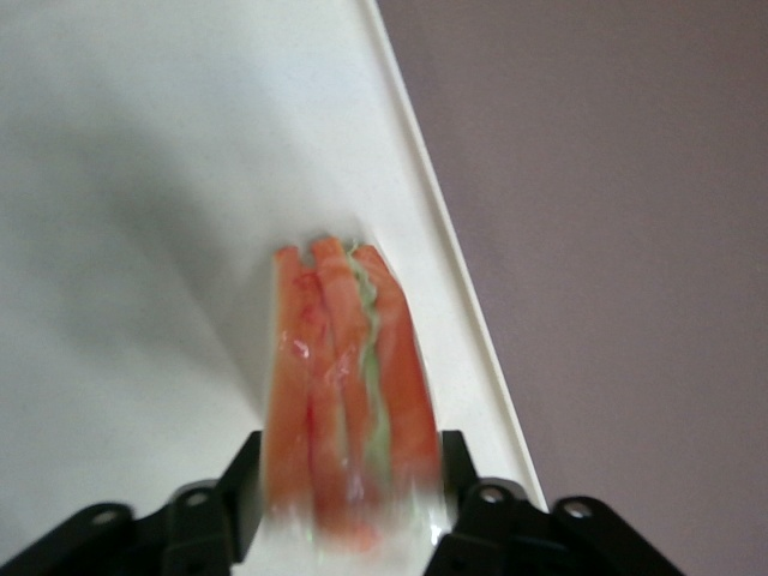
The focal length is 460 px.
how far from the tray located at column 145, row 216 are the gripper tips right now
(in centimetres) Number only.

12.8

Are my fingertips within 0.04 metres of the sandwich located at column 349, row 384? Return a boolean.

True

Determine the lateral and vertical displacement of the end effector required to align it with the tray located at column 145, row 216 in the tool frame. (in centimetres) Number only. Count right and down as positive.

-9.1, -7.8

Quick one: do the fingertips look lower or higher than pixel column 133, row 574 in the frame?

Higher

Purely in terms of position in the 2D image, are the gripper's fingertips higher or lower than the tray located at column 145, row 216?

Lower

